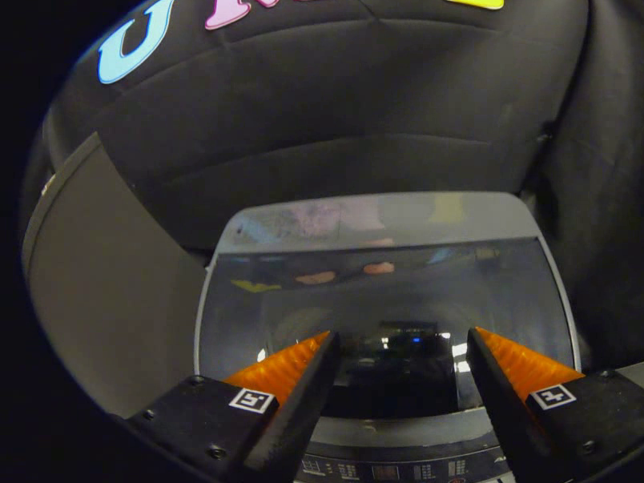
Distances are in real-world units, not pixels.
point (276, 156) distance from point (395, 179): 33.6 centimeters
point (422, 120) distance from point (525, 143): 34.1 centimeters
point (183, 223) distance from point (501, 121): 108.3 centimeters
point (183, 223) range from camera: 87.2 centimeters
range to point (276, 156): 65.2 centimeters
